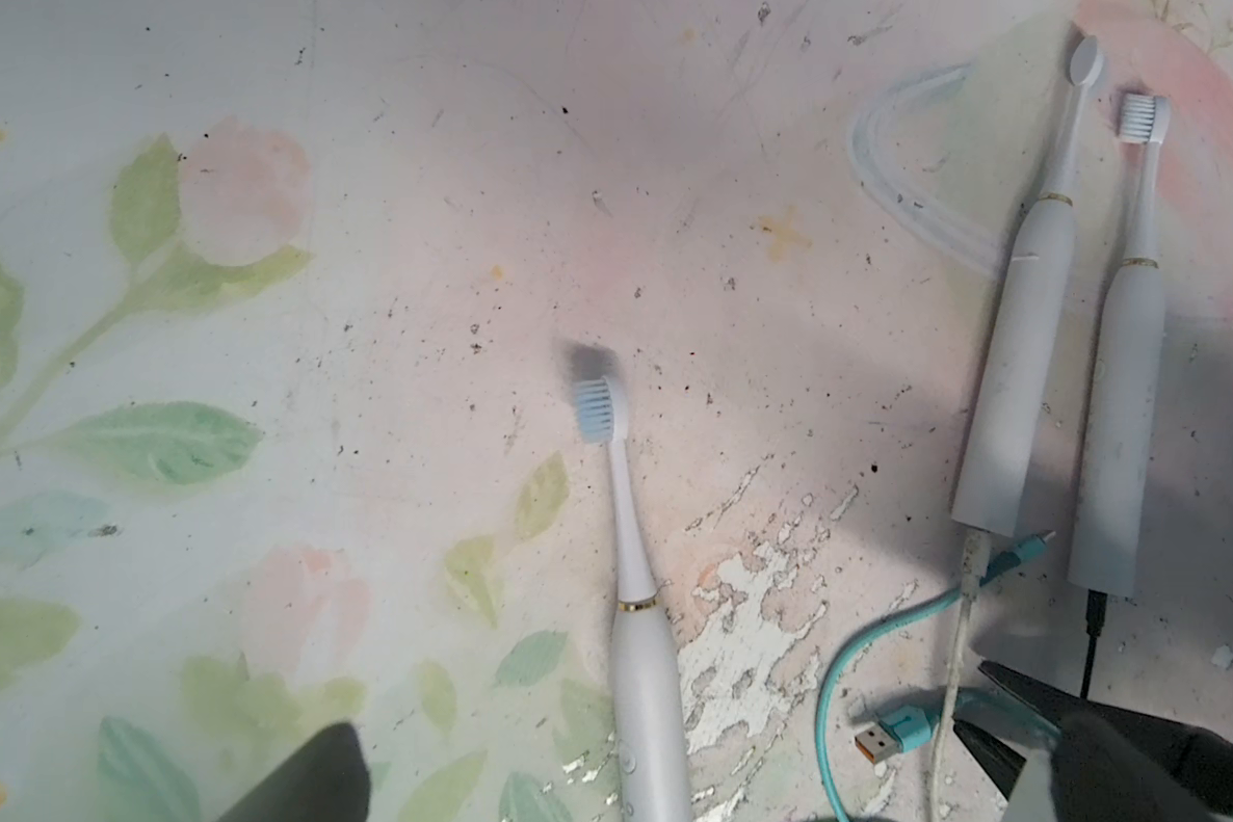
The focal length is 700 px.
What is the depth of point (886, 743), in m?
0.283
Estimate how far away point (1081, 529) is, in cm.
30.2
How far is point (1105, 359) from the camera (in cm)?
31.0
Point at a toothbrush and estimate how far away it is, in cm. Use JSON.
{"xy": [1046, 239], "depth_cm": 29.6}
